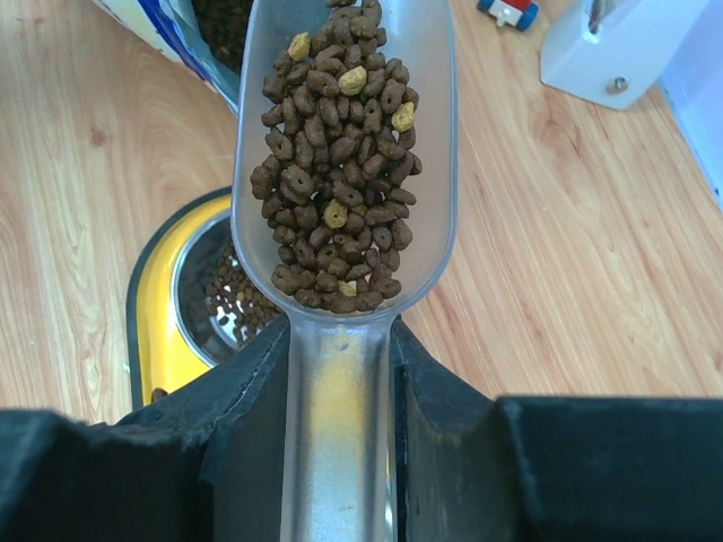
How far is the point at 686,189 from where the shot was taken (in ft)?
1.698

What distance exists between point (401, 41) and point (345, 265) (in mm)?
68

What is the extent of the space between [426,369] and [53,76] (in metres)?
0.477

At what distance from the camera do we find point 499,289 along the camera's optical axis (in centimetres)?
44.7

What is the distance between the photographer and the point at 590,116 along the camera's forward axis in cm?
52.1

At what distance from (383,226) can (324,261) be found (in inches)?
0.75

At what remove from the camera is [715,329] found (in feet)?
1.564

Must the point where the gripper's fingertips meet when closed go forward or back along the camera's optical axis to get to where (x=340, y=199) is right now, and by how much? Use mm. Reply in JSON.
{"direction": "back", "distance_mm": 20}

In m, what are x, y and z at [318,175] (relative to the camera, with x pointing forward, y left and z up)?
(0.133, 0.012, 0.026)

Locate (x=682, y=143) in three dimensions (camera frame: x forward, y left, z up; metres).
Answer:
(0.534, -0.358, 0.142)

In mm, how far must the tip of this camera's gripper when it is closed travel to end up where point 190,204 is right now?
310

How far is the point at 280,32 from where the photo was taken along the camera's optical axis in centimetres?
13.6

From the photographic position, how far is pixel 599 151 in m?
0.511

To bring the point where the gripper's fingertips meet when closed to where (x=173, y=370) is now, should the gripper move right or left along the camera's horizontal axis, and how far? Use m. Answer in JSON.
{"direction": "left", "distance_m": 0.126}

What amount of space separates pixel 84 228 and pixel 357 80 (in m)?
0.351

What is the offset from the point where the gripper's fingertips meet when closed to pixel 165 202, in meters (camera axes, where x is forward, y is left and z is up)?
(0.264, 0.162, 0.076)

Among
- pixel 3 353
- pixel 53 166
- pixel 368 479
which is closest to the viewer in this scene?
pixel 368 479

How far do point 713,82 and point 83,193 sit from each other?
635 millimetres

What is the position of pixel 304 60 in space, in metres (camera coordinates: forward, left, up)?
(0.133, 0.016, 0.058)

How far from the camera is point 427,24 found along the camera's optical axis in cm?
14.0

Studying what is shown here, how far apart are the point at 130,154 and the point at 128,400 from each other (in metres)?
0.208

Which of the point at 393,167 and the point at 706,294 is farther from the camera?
the point at 706,294

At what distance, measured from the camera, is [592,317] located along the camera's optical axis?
0.456 meters

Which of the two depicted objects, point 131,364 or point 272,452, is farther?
point 131,364

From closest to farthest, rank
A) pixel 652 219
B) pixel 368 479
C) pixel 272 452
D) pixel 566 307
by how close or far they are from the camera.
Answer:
1. pixel 272 452
2. pixel 368 479
3. pixel 566 307
4. pixel 652 219

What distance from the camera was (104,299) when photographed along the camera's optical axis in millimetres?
384

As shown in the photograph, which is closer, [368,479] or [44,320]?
[368,479]
